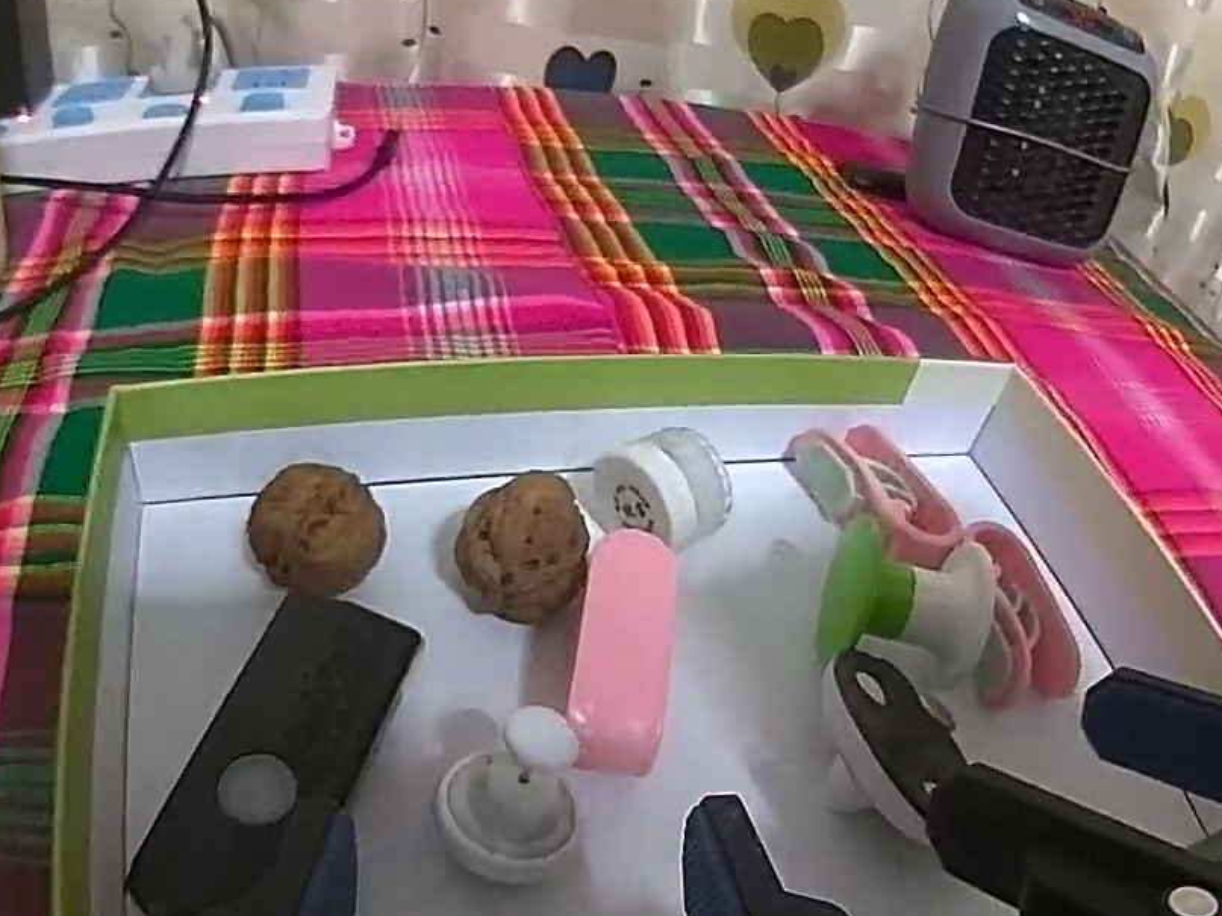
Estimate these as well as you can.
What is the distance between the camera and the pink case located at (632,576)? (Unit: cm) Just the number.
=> 17.7
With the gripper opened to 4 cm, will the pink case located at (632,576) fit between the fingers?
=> Yes
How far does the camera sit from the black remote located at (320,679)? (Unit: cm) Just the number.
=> 15.5
